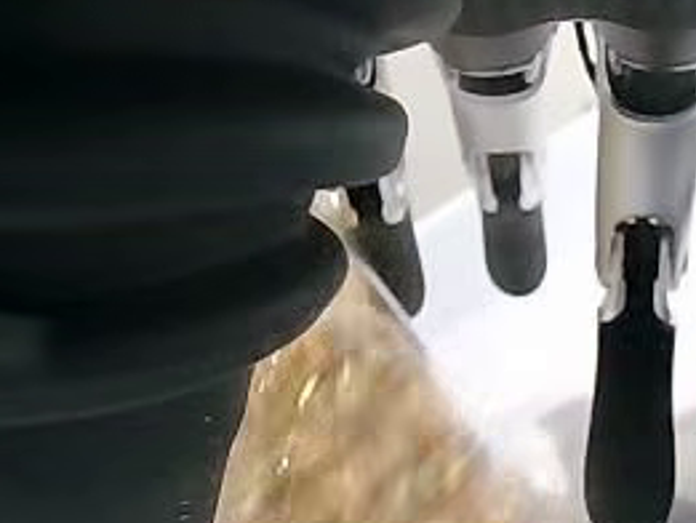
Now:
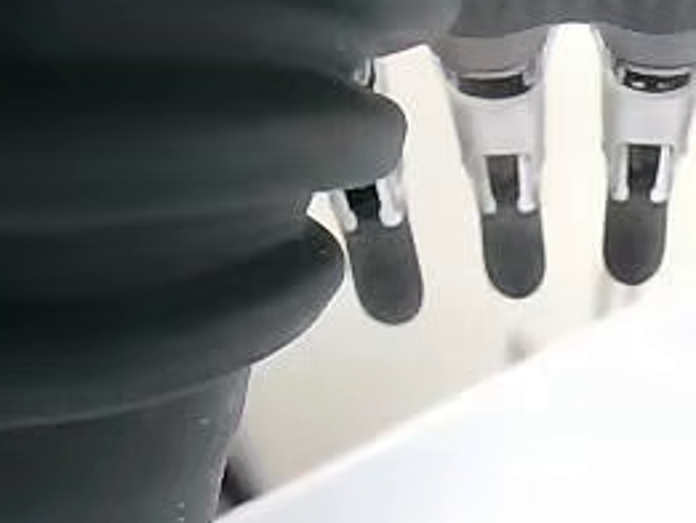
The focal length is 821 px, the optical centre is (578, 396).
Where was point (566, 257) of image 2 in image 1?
hidden
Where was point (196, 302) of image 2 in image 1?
on the gripper
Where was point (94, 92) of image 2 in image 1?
on the gripper
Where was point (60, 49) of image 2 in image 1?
on the gripper
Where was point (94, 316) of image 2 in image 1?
on the gripper
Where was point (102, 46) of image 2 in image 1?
on the gripper
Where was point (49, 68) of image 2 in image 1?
on the gripper
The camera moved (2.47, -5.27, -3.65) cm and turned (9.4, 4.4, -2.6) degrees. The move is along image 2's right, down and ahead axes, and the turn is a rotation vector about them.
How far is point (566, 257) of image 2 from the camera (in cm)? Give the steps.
In image 1: hidden, so can't triangulate
Depth ≈ 57.8 cm
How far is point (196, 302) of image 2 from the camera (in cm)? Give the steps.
In image 1: it moves with the camera, so can't triangulate
Depth ≈ 5.5 cm
